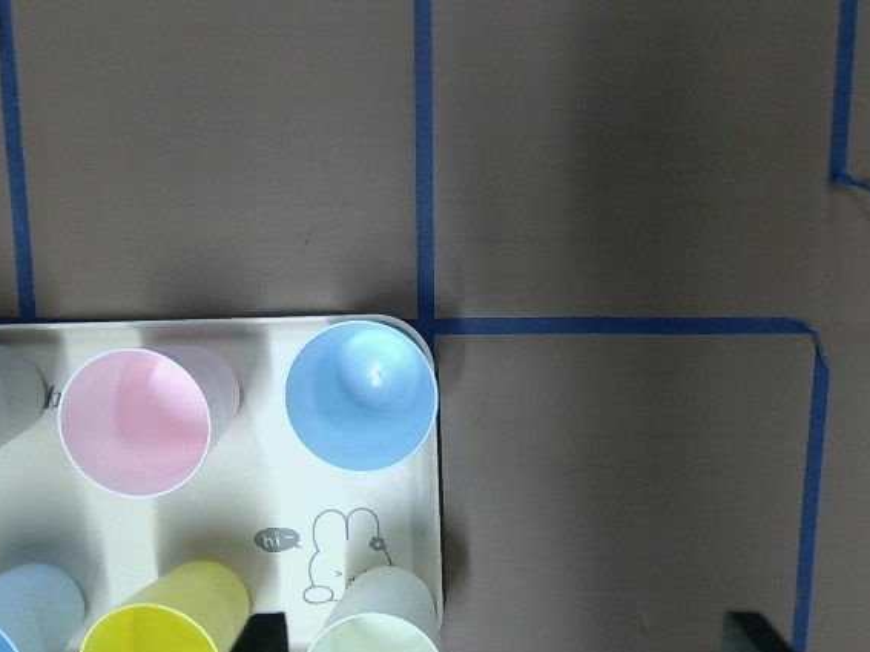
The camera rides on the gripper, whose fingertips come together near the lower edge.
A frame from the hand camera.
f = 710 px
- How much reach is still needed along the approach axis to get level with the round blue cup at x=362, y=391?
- About 276 millimetres.
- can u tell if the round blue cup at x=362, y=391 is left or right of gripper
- I'm going with left.
